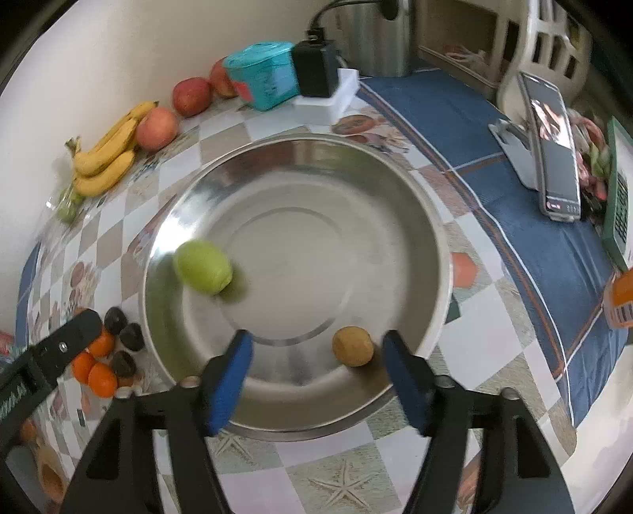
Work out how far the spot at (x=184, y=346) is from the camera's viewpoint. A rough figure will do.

about 16 centimetres

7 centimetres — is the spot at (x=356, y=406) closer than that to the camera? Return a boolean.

false

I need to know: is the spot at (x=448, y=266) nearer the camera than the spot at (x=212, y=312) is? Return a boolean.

true

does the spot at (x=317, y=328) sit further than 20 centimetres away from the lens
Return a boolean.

false

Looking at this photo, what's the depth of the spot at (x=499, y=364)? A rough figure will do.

about 13 centimetres

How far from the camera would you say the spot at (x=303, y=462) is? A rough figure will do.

about 13 centimetres

